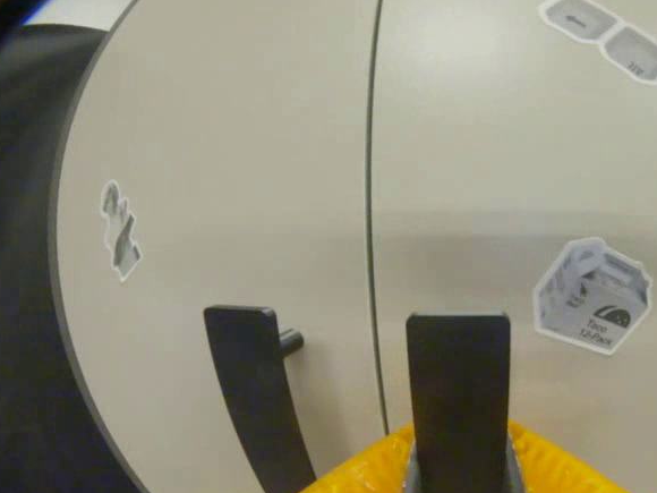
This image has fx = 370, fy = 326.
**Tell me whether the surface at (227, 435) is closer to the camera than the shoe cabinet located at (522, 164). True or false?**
false

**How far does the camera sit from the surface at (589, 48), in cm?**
The depth is 10.0 cm.

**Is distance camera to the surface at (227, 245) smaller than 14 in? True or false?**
true

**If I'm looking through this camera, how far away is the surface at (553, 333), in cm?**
That's 10.9 cm.

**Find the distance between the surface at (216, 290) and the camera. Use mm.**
Roughly 164 mm.

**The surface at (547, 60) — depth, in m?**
0.108 m or so.

